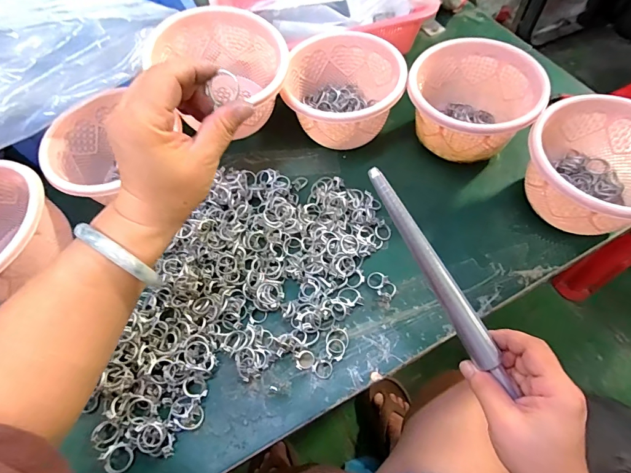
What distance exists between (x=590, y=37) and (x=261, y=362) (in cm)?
195.3

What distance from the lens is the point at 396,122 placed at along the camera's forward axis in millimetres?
492

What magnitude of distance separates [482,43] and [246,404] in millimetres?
474

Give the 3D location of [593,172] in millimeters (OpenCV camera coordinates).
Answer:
(317, -72, 410)

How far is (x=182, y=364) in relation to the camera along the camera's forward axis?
357 millimetres

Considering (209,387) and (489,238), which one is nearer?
(209,387)

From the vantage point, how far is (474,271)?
38.9 cm

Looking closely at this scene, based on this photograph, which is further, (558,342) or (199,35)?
(558,342)

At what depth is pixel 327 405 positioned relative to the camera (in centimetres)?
34.2

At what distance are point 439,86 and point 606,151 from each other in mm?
207

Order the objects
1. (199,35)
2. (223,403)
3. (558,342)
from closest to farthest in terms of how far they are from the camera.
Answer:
(223,403) → (199,35) → (558,342)

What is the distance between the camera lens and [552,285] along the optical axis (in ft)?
3.47

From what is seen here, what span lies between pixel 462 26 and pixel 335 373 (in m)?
0.57

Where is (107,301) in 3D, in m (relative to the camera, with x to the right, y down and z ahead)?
(-0.140, 0.044, 0.253)

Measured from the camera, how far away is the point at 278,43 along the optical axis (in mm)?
408

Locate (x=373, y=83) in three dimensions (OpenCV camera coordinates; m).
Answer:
(0.080, -0.210, 0.503)

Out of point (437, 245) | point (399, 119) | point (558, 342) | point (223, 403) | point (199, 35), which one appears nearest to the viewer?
point (223, 403)

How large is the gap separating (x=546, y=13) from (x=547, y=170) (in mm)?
1703

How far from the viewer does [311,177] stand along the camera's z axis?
472mm

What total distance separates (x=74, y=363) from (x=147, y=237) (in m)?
0.09

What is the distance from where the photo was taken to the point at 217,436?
13.34 inches

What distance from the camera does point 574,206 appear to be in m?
0.35
